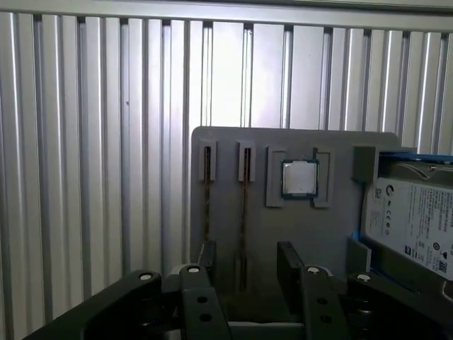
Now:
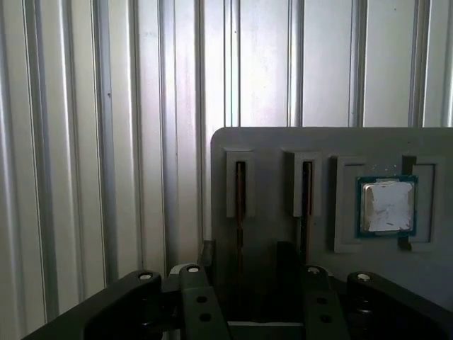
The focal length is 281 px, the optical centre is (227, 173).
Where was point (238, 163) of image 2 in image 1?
[205, 147]
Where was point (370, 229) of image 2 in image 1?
[288, 191]
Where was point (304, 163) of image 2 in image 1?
[245, 149]
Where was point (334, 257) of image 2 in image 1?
[267, 210]
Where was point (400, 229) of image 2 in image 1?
[307, 192]
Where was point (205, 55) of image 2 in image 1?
[189, 80]
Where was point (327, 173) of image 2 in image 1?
[263, 157]
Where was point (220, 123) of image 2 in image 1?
[198, 123]
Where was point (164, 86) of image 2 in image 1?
[163, 99]
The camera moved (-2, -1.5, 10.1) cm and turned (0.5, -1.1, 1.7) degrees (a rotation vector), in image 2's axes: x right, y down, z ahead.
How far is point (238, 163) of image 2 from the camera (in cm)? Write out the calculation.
Match in image 1: (205, 147)
Lens distortion: small
With the camera's turn undone = (205, 147) rotated by (-0.5, 1.1, -1.7) degrees = (210, 150)
Parallax in x = 210 − 238 = -28 px
Pixels from centre = 210 − 227 = -17 px
Depth = (focal length × move right − pixels from centre × move ahead) ÷ parallax = (281 × (-2) − (-17) × 10.1) ÷ (-28) = (-562 − (-171.7)) ÷ (-28) = -390.3 ÷ (-28) = 13.9 cm
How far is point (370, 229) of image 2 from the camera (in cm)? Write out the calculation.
Match in image 1: (288, 191)
Lens distortion: small
With the camera's turn undone = (288, 191) rotated by (-0.5, 1.1, -1.7) degrees = (294, 192)
Parallax in x = 294 − 370 = -76 px
Pixels from centre = 294 − 227 = 67 px
Depth = (focal length × move right − pixels from centre × move ahead) ÷ parallax = (281 × (-2) − 67 × 10.1) ÷ (-76) = (-562 − 676.7) ÷ (-76) = -1238.7 ÷ (-76) = 16.3 cm
